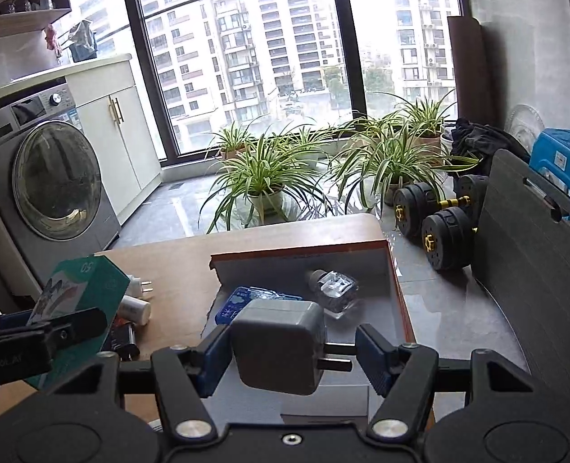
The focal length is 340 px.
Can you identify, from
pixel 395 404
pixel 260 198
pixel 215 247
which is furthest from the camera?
pixel 260 198

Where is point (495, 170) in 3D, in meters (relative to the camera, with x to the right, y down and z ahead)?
(0.531, -0.162, 0.726)

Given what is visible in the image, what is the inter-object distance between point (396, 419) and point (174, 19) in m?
2.147

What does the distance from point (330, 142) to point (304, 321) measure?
1841 millimetres

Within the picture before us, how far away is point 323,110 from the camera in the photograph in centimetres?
185.5

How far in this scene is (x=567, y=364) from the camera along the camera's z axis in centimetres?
42.4

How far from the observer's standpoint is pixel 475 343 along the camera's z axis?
677 millimetres

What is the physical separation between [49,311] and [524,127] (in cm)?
160.4

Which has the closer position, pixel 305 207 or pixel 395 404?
pixel 395 404

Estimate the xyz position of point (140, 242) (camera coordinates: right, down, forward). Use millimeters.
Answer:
(-668, 44, 1452)

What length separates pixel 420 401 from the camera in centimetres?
6.2

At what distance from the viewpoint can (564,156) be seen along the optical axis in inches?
19.23

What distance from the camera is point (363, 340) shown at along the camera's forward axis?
0.117 meters

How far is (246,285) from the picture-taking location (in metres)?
0.431

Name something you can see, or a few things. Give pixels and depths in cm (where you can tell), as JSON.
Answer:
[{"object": "blue packet", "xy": [241, 303]}, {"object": "open orange-rimmed box", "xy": [398, 291], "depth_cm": 30.7}, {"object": "washing machine", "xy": [51, 174], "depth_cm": 106.4}, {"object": "clear bottle", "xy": [335, 289]}, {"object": "grey folded chair", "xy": [550, 277], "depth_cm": 50.9}, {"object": "grey plug adapter", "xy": [278, 348], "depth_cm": 12.1}]

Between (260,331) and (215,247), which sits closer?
(260,331)

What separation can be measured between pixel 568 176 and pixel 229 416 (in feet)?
2.320

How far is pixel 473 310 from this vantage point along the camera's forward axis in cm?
76.0
